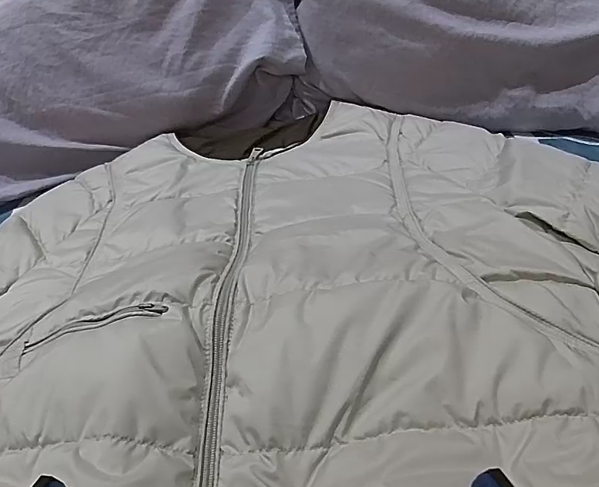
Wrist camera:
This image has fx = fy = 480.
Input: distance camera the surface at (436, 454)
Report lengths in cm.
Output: The surface at (436, 454) appears at a camera distance of 21.1 cm.
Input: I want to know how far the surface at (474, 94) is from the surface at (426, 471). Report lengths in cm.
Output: Measured point to point, the surface at (474, 94) and the surface at (426, 471) are 45.2 cm apart.
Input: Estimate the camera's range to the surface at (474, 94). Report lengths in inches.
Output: The distance between the lens and the surface at (474, 94) is 20.6 in.
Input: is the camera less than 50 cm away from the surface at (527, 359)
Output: Yes
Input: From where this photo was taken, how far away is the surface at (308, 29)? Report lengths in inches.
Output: In camera coordinates, the surface at (308, 29) has a depth of 21.4 in.
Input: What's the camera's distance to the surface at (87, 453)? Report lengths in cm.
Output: Looking through the camera, the surface at (87, 453) is about 22.2 cm away.
